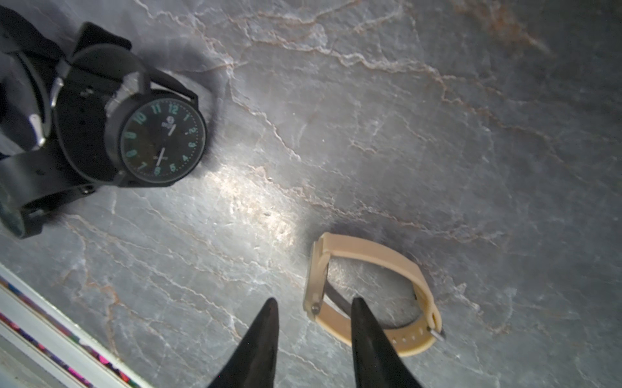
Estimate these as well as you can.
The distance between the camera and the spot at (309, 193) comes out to 5 inches.
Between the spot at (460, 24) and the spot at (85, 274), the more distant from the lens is the spot at (85, 274).
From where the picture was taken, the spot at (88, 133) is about 5 inches away.
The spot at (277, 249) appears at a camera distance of 5 inches.
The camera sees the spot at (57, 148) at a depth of 4 inches.
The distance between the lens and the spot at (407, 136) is 4 inches.
